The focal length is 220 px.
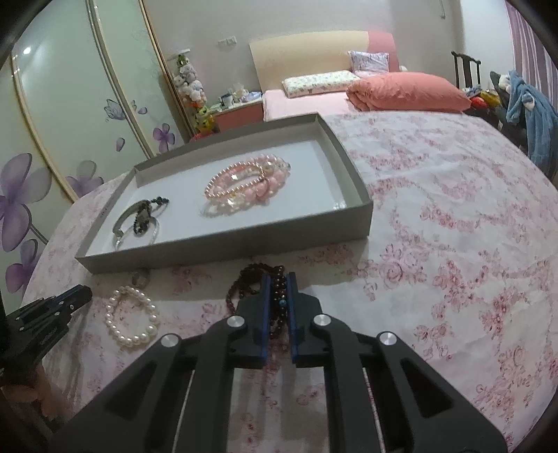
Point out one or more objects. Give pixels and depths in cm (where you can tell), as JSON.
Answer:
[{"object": "dark red bead bracelet", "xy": [276, 300]}, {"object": "pink floral cloth", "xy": [436, 244], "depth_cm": 13.6}, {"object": "white pearl bracelet", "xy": [133, 315]}, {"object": "small ring", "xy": [140, 279]}, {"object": "grey tray", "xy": [223, 249], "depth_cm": 15.9}]

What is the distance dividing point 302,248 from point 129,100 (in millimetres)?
1739

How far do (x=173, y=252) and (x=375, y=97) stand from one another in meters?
1.148

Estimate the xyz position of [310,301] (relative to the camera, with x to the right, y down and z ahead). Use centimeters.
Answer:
(1.4, 3.3, 9.0)

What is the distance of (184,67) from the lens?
145.2 centimetres

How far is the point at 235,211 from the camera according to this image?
0.212 meters

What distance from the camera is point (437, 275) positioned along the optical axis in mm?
120

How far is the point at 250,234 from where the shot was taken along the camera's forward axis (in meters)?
0.146

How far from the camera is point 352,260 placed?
0.148 meters

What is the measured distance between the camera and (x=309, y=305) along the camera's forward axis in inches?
3.43

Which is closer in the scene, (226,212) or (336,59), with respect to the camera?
(226,212)

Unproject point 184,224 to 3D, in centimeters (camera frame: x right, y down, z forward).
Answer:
(-10.2, -0.3, 21.8)

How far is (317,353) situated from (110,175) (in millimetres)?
1454

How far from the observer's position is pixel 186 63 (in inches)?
56.80

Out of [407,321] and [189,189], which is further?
[189,189]

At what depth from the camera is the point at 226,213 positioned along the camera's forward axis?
0.702 feet

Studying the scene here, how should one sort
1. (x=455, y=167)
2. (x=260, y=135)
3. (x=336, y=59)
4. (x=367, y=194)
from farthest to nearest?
(x=336, y=59)
(x=260, y=135)
(x=455, y=167)
(x=367, y=194)
